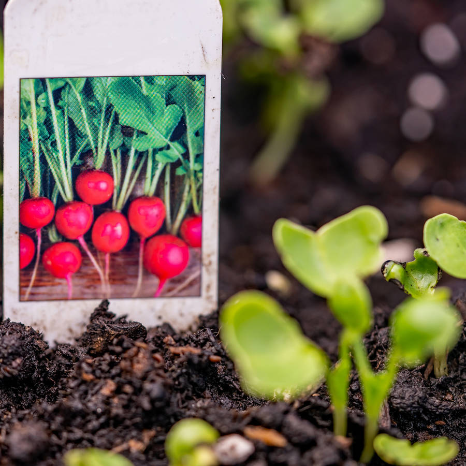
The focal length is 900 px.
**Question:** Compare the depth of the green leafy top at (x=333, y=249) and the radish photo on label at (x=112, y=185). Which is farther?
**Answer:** The farther one is the radish photo on label.

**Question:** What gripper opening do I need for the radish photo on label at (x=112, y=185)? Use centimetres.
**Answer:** About 2.5 cm, judging by the image.

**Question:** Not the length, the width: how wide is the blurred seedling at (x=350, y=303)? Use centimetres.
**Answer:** Looks like 2.7 cm.

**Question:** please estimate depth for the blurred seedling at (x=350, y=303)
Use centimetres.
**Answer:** It's roughly 9.3 cm from the lens.

